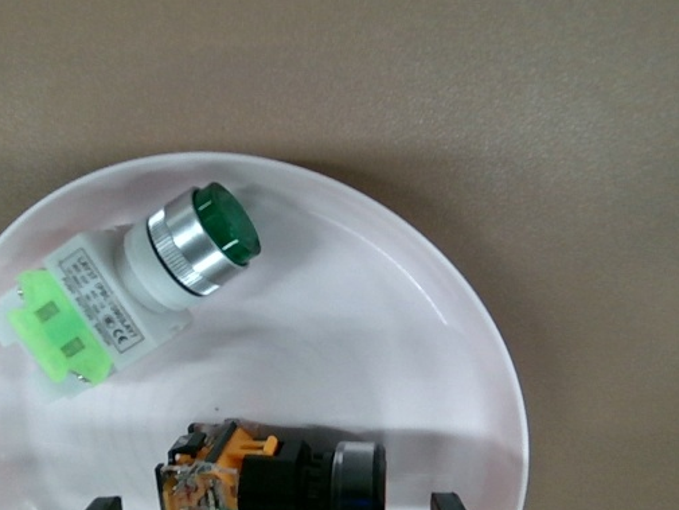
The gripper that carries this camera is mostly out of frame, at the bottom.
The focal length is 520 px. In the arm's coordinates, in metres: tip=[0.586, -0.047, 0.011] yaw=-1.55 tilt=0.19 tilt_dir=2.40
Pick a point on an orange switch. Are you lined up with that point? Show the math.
Orange switch: at (268, 501)
Where the gripper would land: (276, 503)
Error right in the image ≈ 0.000 m
Error up in the image ≈ 0.009 m
Image right, in the arm's axes = (cos(yaw), sin(yaw)) = (cos(-1.55), sin(-1.55)) = (0.021, -1.000)
Image up, in the arm's axes = (-sin(yaw), cos(yaw)) = (1.000, 0.021)
Move = error right × image right + error up × image up = 0.000 × (0.021, -1.000) + 0.009 × (1.000, 0.021) = (0.009, 0.000) m
Goal = tip + move = (0.586, -0.047) + (0.009, 0.000) = (0.595, -0.047) m
Distance to move = √(0.009² + 0.000²) = 0.009 m
Lined up (within 0.02 m)? 0.009 < 0.02, so yes
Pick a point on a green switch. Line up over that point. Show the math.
Green switch: at (135, 292)
Where the gripper would land: (276, 503)
Error right in the image ≈ -0.035 m
Error up in the image ≈ 0.070 m
Image right, in the arm's axes = (cos(yaw), sin(yaw)) = (cos(-1.55), sin(-1.55)) = (0.021, -1.000)
Image up, in the arm's axes = (-sin(yaw), cos(yaw)) = (1.000, 0.021)
Move = error right × image right + error up × image up = -0.035 × (0.021, -1.000) + 0.070 × (1.000, 0.021) = (0.069, 0.036) m
Goal = tip + move = (0.586, -0.047) + (0.069, 0.036) = (0.655, -0.011) m
Distance to move = √(0.069² + 0.036²) = 0.078 m
Lined up to begin with (within 0.02 m)? 0.078 ≥ 0.02, so no
